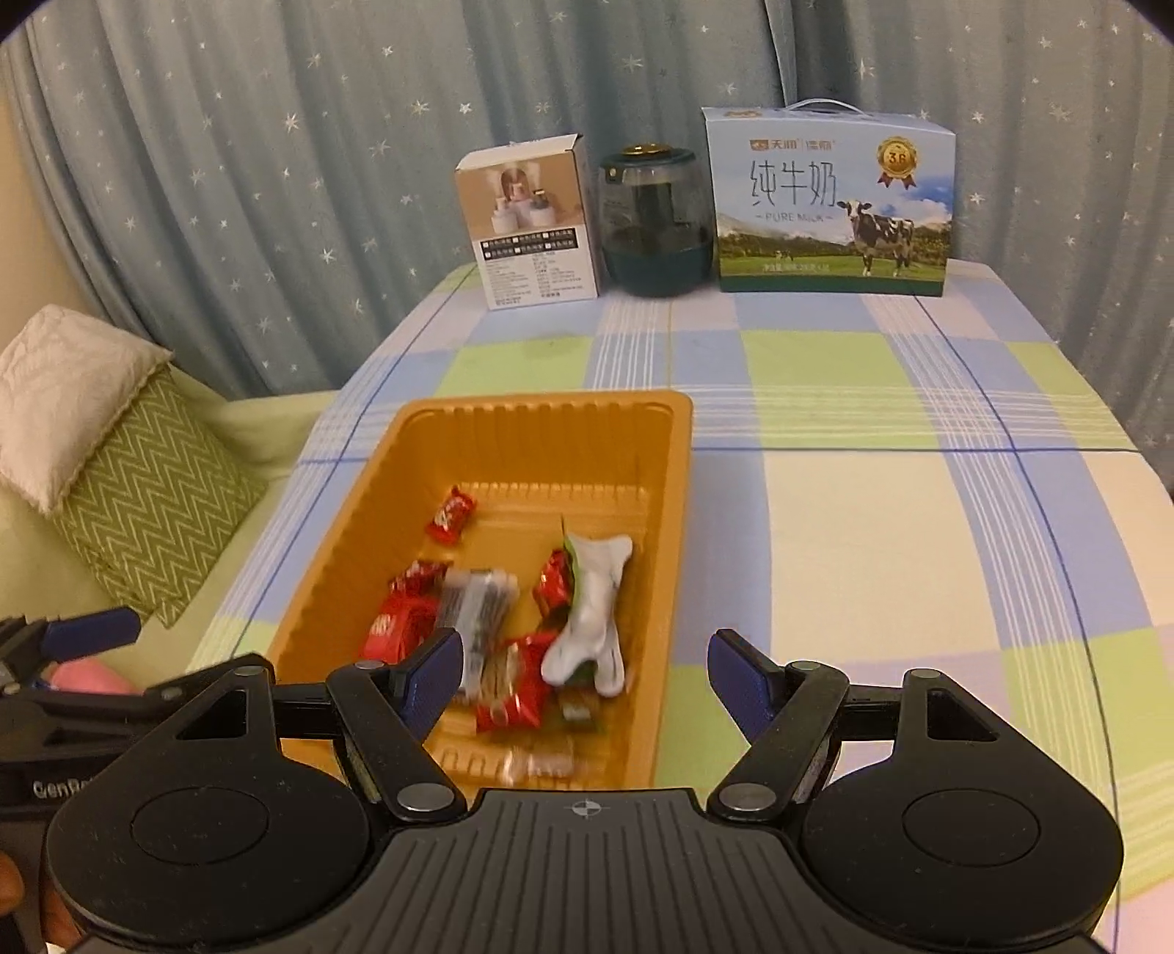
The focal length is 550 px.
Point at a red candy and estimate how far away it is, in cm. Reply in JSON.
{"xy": [446, 528], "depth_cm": 37.5}
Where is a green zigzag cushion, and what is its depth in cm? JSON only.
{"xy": [161, 498], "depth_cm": 81.3}
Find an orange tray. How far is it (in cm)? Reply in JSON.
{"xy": [601, 461], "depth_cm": 38.4}
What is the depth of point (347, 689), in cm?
8.2
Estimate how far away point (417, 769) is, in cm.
6.2
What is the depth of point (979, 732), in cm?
6.4
